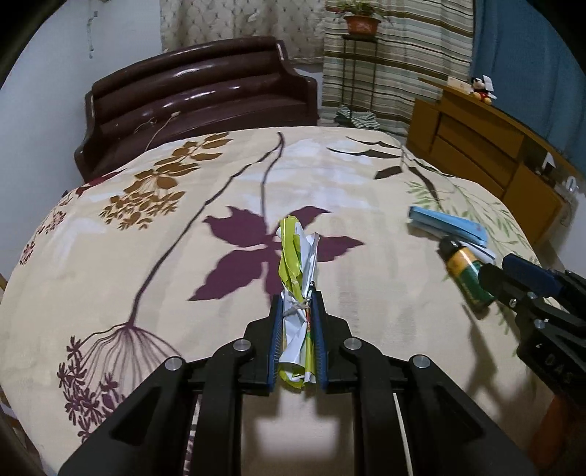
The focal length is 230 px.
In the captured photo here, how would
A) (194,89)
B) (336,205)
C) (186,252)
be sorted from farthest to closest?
(194,89)
(336,205)
(186,252)

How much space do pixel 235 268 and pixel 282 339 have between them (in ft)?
0.248

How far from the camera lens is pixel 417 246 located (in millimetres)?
171

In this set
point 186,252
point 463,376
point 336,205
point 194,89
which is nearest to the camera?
point 463,376

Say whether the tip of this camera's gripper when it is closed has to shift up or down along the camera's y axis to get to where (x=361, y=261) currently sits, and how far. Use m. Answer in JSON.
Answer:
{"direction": "up", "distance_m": 0.024}

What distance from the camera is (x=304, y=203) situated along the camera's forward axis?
0.204 metres

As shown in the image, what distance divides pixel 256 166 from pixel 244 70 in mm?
1994

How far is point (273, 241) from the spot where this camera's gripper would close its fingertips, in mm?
60

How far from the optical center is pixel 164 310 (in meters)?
0.132

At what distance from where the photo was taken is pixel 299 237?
12.5cm

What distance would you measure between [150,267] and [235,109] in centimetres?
165.2

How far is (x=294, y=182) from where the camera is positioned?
8.93 inches

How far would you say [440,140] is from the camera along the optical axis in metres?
1.224

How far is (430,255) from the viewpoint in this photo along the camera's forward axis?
6.49 inches

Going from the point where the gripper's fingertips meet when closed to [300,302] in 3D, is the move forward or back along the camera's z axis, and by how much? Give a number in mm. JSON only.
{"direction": "back", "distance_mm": 19}

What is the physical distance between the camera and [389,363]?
0.068m

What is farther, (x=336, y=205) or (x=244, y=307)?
(x=336, y=205)

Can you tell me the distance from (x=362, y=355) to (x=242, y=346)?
44 millimetres

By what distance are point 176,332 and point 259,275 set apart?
70 millimetres

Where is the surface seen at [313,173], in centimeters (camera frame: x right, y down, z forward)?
(1.9, -8.0, 23.9)

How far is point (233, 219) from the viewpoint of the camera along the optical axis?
0.192m

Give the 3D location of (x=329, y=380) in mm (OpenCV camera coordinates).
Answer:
(11, 44, 63)

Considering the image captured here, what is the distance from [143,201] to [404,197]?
29.8cm

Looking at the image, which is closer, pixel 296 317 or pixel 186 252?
pixel 296 317

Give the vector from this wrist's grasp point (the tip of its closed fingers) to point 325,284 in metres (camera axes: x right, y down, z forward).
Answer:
(0.020, -0.009, 0.017)

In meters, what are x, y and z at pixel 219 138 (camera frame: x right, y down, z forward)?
(-0.145, -0.205, 0.375)
